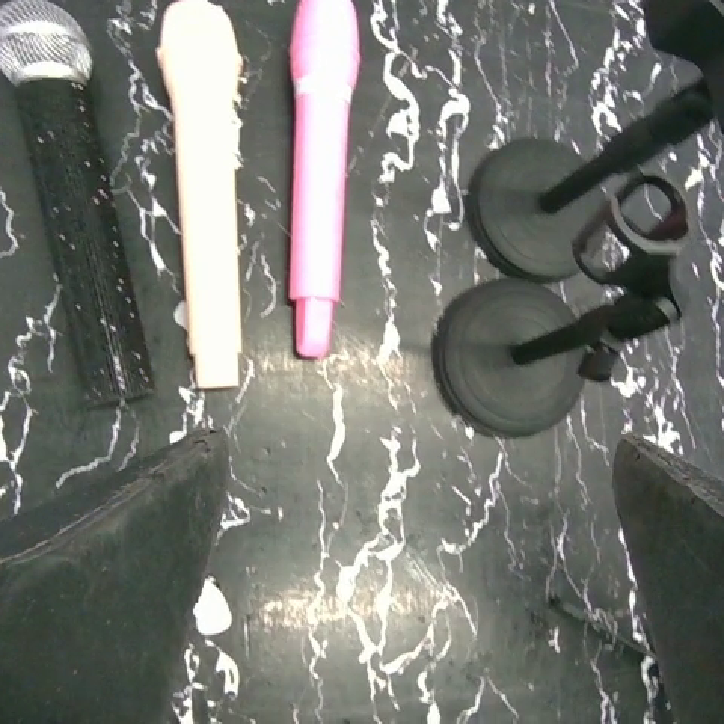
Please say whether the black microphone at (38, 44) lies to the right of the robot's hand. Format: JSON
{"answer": false}
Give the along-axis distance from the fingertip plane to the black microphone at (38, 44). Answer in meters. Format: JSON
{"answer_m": 0.281}
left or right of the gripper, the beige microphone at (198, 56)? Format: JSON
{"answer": "left"}
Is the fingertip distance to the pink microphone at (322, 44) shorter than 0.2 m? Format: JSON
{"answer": false}
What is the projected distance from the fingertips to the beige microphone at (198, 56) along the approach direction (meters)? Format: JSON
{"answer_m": 0.305}
